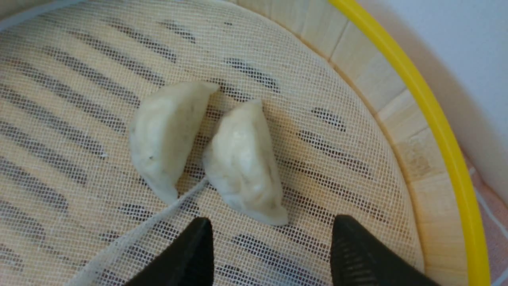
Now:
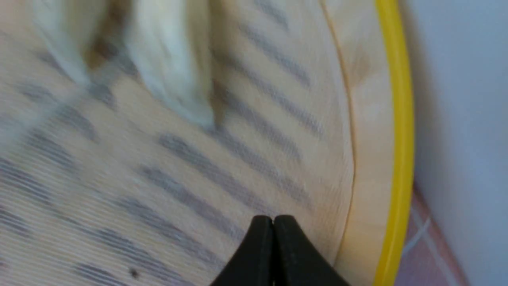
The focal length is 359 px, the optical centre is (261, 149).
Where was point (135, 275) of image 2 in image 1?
out of view
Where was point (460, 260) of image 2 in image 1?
out of view
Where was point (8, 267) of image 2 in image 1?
out of view
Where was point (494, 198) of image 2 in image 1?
out of view
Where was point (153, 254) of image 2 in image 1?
out of view
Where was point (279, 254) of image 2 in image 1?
on the gripper
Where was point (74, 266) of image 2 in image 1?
out of view
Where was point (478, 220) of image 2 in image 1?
out of view
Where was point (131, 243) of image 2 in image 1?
out of view
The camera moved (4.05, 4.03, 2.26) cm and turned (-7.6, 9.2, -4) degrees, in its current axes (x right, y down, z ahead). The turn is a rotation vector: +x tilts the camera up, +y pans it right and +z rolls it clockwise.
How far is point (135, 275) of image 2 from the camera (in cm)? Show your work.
In image 1: out of view, so can't triangulate
Depth ≈ 13.4 cm
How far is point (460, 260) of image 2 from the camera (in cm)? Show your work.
In image 1: out of view, so can't triangulate
Depth ≈ 18.7 cm
